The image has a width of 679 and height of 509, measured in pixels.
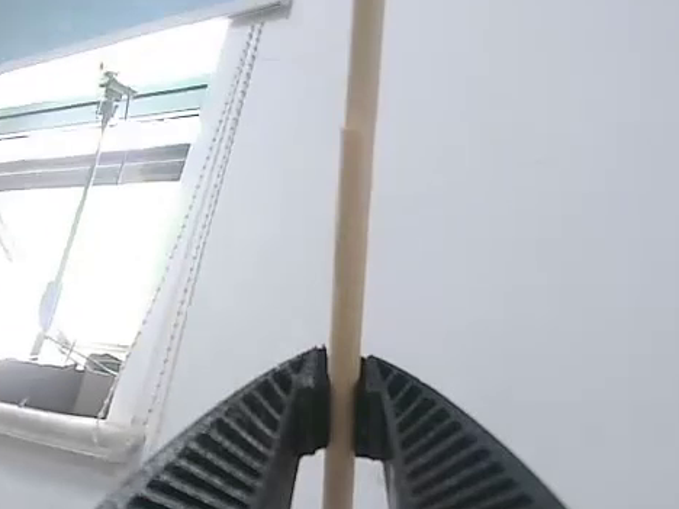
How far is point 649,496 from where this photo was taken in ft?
1.501

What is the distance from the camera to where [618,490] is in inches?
18.44

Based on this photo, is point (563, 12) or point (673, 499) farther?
point (563, 12)

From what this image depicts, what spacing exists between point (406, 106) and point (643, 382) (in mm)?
334

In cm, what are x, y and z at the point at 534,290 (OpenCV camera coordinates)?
(16.1, 3.0, 53.1)

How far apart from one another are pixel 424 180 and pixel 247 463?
0.534m

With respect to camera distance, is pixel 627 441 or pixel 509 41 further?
pixel 509 41

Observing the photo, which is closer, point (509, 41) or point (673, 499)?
point (673, 499)

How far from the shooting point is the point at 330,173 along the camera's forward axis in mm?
660

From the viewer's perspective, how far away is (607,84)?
0.537 m

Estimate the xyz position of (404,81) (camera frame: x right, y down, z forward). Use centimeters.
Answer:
(6.5, -17.4, 65.0)

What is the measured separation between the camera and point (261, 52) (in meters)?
0.753

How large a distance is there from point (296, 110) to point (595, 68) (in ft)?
1.013

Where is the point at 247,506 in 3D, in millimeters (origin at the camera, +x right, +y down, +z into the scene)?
(-12, 33, 89)

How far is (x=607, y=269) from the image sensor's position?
0.505 meters

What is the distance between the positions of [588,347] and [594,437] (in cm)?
6.7

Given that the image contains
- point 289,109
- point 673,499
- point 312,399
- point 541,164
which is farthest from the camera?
point 289,109

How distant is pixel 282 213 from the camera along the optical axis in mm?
684

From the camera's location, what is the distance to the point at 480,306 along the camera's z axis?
55.3 cm

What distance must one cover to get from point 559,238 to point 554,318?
6.6cm

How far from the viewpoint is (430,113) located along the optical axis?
2.054 feet

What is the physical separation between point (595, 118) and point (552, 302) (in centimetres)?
16.1

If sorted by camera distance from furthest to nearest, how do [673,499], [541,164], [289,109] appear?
[289,109]
[541,164]
[673,499]
